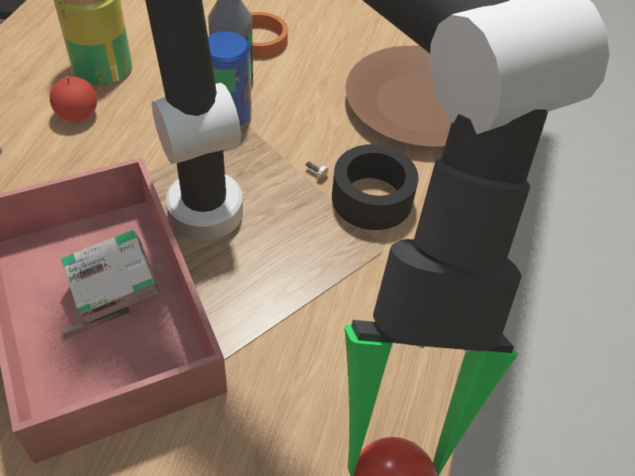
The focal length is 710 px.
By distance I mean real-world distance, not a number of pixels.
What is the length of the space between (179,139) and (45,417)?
0.307m

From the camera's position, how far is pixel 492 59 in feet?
1.284

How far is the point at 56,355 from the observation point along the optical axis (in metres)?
0.766

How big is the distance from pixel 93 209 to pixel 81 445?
305 millimetres

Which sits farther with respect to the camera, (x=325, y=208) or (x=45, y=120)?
(x=45, y=120)

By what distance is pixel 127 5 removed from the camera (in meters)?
1.190

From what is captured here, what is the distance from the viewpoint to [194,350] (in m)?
0.779

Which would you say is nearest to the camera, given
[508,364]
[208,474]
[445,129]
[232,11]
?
[508,364]

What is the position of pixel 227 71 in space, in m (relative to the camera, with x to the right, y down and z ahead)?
(-0.119, -0.220, 0.928)

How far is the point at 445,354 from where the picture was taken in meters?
0.798

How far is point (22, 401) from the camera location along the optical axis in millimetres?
695

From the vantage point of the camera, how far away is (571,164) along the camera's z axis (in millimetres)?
1978

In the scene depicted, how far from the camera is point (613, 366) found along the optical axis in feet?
5.166

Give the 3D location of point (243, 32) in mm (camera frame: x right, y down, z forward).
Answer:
(-103, -285, 981)

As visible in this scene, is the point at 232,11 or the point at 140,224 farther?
the point at 232,11

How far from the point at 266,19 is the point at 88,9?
308 millimetres

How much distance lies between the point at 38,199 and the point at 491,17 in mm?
615
